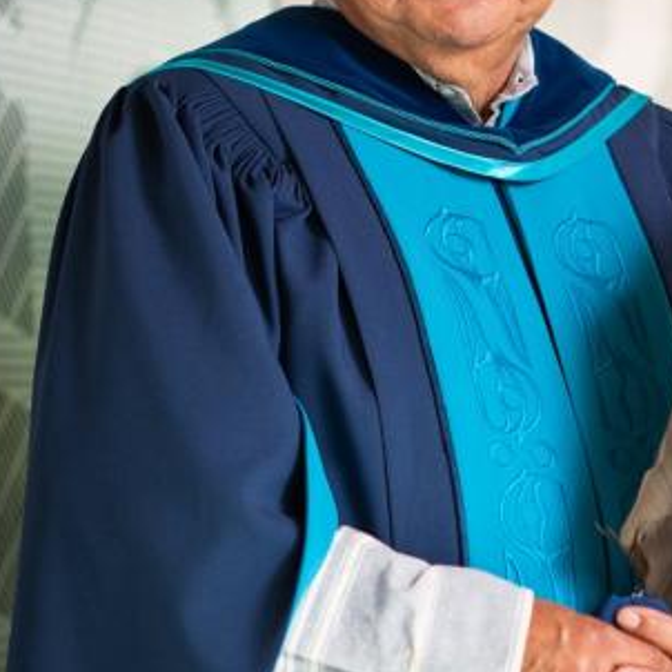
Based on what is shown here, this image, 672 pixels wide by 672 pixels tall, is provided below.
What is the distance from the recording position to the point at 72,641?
80.1 inches

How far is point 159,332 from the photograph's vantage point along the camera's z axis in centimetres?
199

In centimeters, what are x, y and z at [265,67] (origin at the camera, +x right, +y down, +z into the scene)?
(-8, -30, 223)

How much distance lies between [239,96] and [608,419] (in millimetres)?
551

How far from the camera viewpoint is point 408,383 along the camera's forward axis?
2.14m

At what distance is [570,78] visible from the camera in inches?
97.9

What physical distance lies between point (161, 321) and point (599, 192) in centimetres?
64

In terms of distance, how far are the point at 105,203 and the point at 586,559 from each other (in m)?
0.65

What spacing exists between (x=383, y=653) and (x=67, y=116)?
1.88m

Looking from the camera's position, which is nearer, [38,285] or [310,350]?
[310,350]

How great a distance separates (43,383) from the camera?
2084mm

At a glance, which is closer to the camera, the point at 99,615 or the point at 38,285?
the point at 99,615

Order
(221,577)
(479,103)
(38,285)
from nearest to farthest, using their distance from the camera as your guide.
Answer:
(221,577)
(479,103)
(38,285)

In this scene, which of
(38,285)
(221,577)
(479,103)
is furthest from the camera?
(38,285)

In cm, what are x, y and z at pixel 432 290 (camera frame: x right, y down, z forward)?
(11, -5, 219)

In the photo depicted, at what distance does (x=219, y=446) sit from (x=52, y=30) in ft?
5.84

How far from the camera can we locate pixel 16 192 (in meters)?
3.46

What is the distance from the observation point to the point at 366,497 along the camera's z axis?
209 cm

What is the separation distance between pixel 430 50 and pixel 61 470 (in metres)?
0.64

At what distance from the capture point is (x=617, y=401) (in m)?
2.28

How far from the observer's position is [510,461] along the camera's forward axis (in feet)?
7.13

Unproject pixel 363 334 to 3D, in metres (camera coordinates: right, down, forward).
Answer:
(0.03, 0.00, 2.13)
